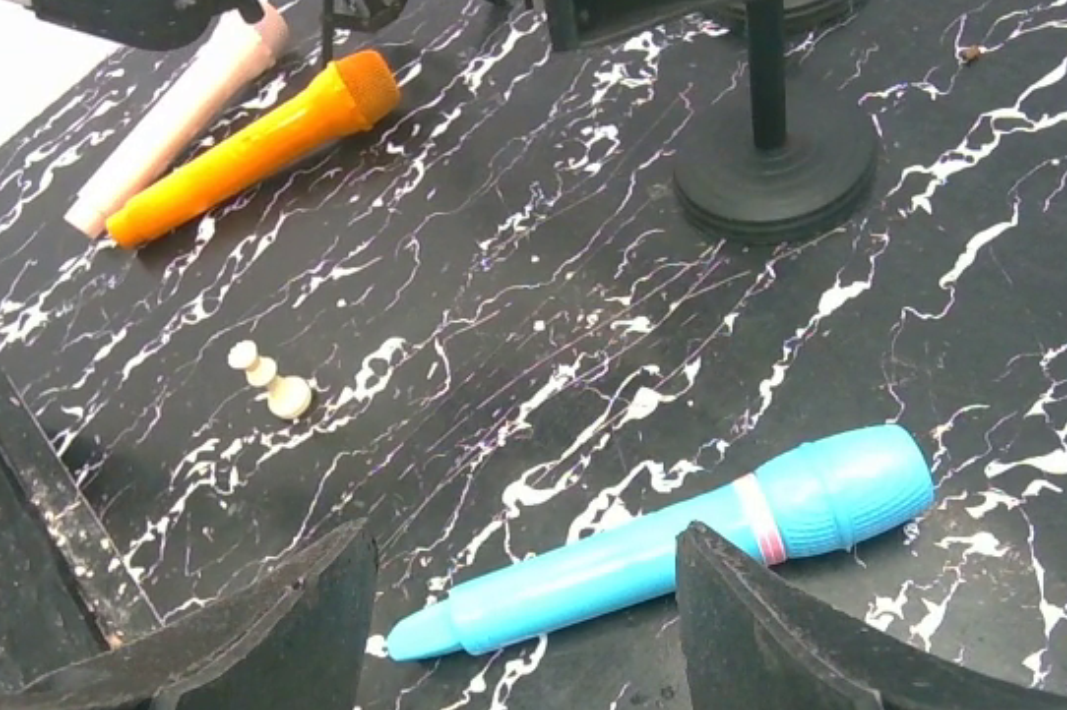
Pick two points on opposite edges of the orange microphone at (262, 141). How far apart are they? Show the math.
Actual span ≈ 23.2 cm
Edge pixels: (107, 221), (391, 75)
Apparent span = √((391 - 107)² + (221 - 75)²) = 319 px
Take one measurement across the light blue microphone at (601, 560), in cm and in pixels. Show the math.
Actual span ≈ 22.2 cm
Edge pixels: (409, 616), (928, 467)
Apparent span = √((928 - 409)² + (616 - 467)²) = 540 px
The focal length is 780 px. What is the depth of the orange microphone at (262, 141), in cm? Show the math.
Distance = focal length · actual span / apparent span = 780 · 23.2 / 319 = 56.7 cm
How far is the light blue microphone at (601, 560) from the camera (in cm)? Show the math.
Distance = focal length · actual span / apparent span = 780 · 22.2 / 540 = 32.1 cm
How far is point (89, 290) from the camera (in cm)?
56.9
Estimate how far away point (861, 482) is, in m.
0.293
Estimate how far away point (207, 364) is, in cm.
49.4
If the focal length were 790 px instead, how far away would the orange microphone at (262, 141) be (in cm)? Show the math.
Distance = focal length · actual span / apparent span = 790 · 23.2 / 319 = 57.5 cm
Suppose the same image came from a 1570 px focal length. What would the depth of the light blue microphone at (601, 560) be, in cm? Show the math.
Distance = focal length · actual span / apparent span = 1570 · 22.2 / 540 = 64.5 cm
